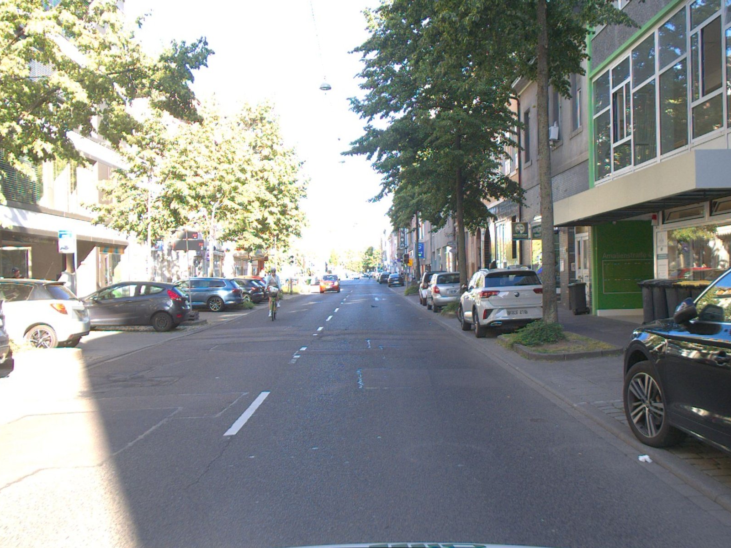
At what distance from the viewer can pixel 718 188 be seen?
13454mm

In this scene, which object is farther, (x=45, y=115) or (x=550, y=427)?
(x=45, y=115)

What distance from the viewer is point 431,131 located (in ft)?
87.5

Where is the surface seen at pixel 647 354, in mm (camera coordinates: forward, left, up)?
(6895, -2660, -728)

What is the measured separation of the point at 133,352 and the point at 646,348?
38.1ft

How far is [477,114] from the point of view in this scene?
24.4 meters

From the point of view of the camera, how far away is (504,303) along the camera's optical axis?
16607 millimetres

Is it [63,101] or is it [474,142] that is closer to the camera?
[63,101]

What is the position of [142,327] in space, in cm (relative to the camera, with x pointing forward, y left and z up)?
(2335, 697, -158)

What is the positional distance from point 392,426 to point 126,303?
16407 millimetres

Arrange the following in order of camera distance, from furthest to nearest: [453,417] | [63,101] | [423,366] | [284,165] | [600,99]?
1. [284,165]
2. [600,99]
3. [63,101]
4. [423,366]
5. [453,417]

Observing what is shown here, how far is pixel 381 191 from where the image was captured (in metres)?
25.6

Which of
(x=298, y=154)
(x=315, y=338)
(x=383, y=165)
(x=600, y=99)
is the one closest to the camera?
(x=315, y=338)

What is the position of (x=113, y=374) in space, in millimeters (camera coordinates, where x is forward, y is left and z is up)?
(12156, 4101, -1555)

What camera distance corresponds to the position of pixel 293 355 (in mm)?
13748

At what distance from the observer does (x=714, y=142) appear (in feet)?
46.3

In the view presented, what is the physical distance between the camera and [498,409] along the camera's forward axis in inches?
322

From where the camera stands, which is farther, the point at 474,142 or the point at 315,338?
the point at 474,142

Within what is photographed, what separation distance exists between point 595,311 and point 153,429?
651 inches

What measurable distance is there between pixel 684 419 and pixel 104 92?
511 inches

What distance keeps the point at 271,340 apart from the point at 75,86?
6.65 m

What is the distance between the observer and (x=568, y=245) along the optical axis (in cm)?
2436

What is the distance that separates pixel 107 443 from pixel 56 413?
2278 millimetres
